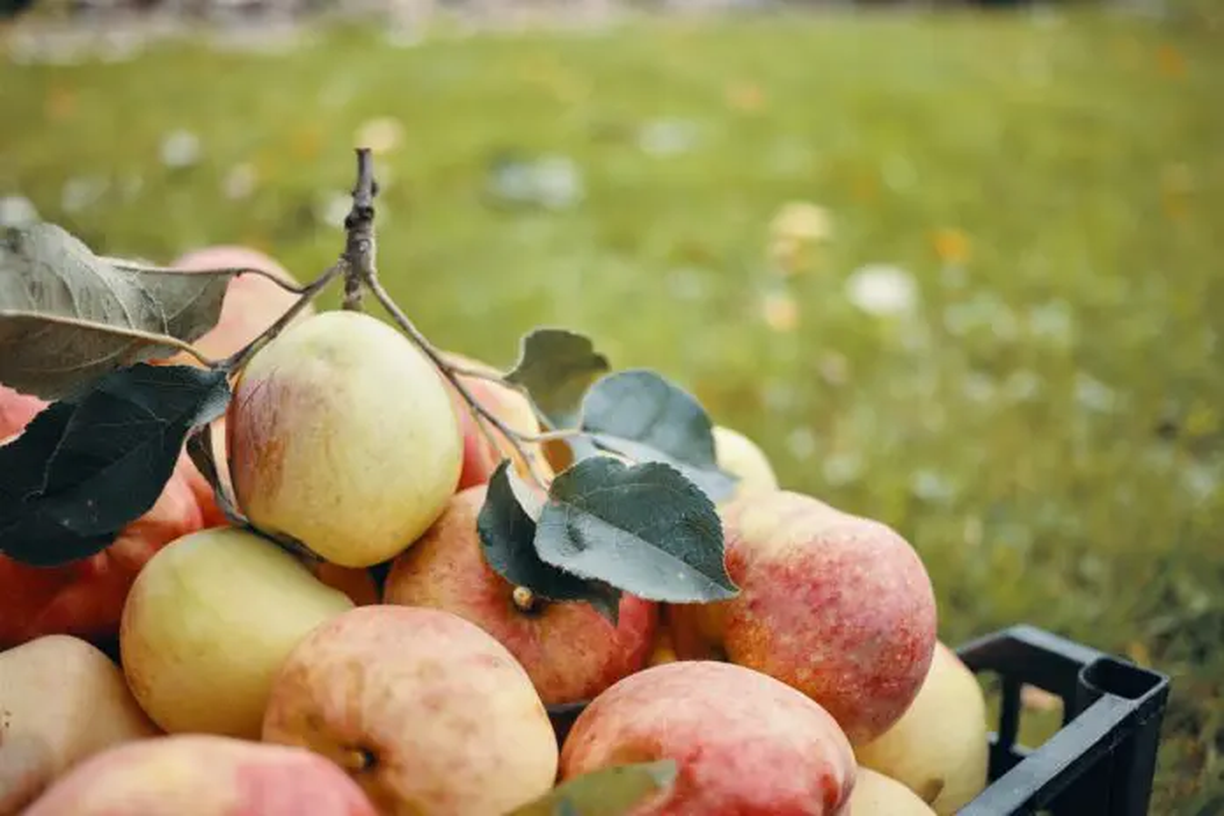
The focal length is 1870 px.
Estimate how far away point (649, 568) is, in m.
0.491
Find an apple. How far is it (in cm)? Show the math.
Location: (514, 616)
Endpoints: (408, 549), (630, 672)
Apparent size = sqrt((630 - 408)^2 + (672 - 549)^2) = 254 px
Real size ≈ 6.9 cm
Depth = focal length * real size / apparent size = 1870 * 6.9 / 254 = 50.8 cm
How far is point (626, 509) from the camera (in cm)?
50.2
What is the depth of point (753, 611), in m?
0.521
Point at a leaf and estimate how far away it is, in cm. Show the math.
Location: (635, 531)
Endpoints: (549, 498), (737, 588)
Apparent size = sqrt((737 - 549)^2 + (588 - 498)^2) = 208 px
Real size ≈ 5.5 cm
Depth = focal length * real size / apparent size = 1870 * 5.5 / 208 = 49.4 cm
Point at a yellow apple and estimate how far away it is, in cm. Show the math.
Location: (343, 438)
Endpoints: (305, 320), (382, 560)
Apparent size = sqrt((382 - 305)^2 + (560 - 320)^2) = 252 px
Real size ≈ 6.6 cm
Depth = focal length * real size / apparent size = 1870 * 6.6 / 252 = 49.0 cm
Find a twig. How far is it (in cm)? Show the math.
Location: (454, 378)
Endpoints: (368, 280), (544, 486)
Apparent size = sqrt((544 - 368)^2 + (486 - 280)^2) = 271 px
Real size ≈ 7.7 cm
Depth = focal length * real size / apparent size = 1870 * 7.7 / 271 = 53.1 cm
